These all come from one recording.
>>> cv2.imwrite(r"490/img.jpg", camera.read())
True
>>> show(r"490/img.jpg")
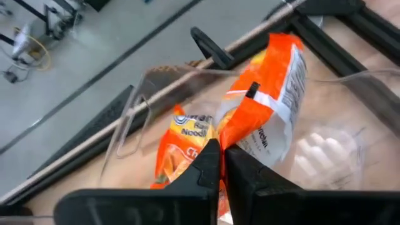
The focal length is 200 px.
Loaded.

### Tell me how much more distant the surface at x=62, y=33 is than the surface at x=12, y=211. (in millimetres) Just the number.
1669

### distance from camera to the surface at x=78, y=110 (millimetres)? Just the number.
1544

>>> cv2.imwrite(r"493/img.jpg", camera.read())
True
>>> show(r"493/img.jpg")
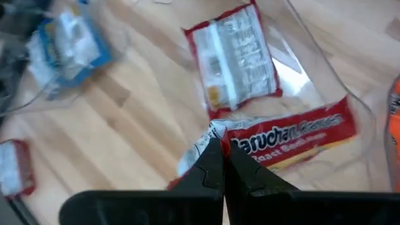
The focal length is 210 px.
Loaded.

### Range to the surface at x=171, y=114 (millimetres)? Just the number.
348

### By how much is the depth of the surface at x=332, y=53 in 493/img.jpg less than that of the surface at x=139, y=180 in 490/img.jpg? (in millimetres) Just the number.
61

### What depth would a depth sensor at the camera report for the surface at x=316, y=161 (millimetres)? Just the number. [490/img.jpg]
211

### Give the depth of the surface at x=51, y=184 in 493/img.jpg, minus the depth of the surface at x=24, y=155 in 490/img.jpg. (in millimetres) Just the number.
-1140

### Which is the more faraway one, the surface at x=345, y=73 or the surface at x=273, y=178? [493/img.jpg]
surface at x=345, y=73

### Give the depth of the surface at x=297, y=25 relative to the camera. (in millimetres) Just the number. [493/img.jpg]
274

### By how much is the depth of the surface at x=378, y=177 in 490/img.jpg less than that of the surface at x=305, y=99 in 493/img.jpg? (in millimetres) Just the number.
80

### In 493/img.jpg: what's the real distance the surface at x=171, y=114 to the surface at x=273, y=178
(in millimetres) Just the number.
292

